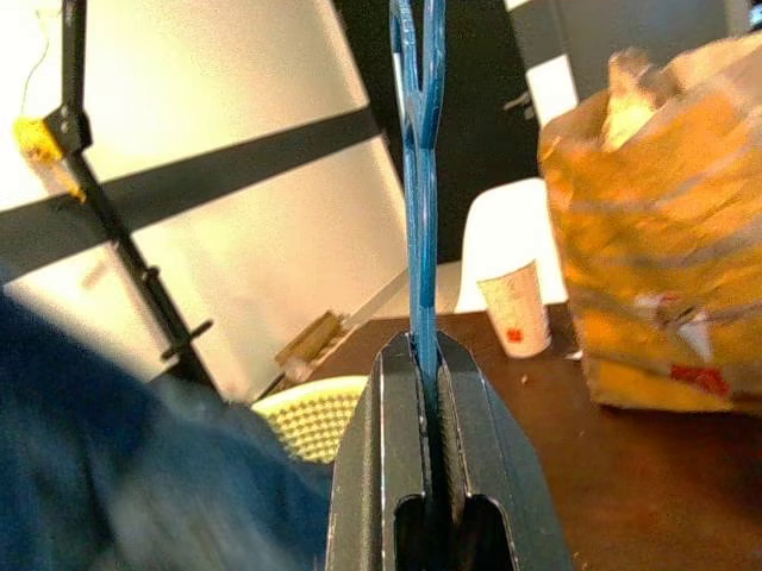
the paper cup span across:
0.063 m
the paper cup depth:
0.575 m
